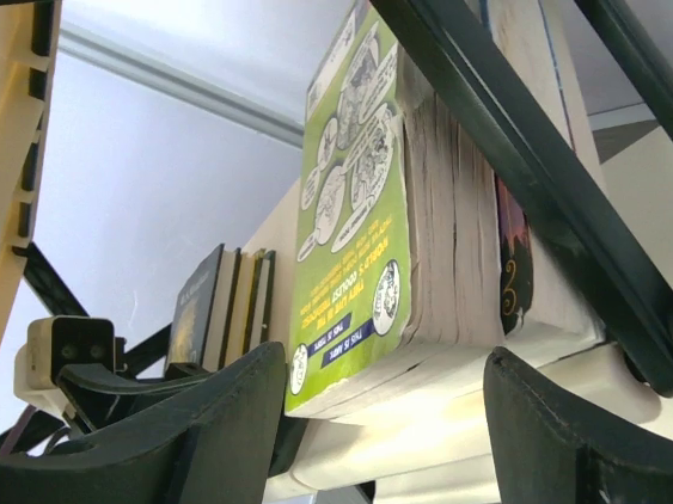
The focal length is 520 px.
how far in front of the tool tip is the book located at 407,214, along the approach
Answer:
31 mm
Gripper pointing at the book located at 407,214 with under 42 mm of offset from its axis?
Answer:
Yes
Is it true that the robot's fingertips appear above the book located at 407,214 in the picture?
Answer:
No
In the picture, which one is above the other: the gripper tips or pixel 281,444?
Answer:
The gripper tips
